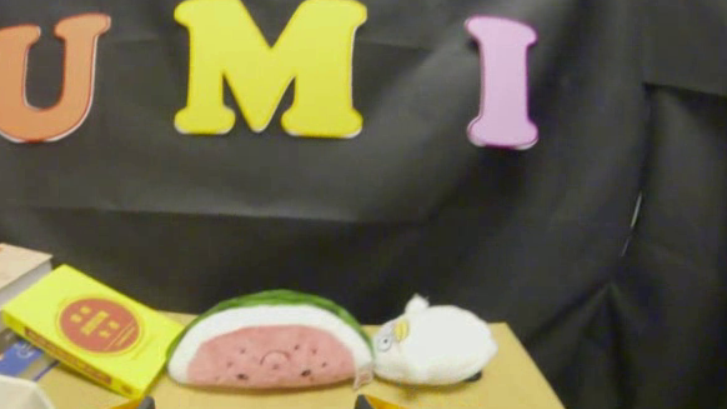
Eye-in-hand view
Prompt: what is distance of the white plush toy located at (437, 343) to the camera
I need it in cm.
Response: approx. 50.9 cm

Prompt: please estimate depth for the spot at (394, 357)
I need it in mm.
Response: approx. 512 mm

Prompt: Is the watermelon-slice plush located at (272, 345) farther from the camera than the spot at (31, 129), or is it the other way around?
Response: the spot at (31, 129)

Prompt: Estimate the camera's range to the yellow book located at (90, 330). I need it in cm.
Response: approx. 44.9 cm

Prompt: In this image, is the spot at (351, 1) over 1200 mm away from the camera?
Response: no

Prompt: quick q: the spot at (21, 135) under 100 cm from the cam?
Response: yes

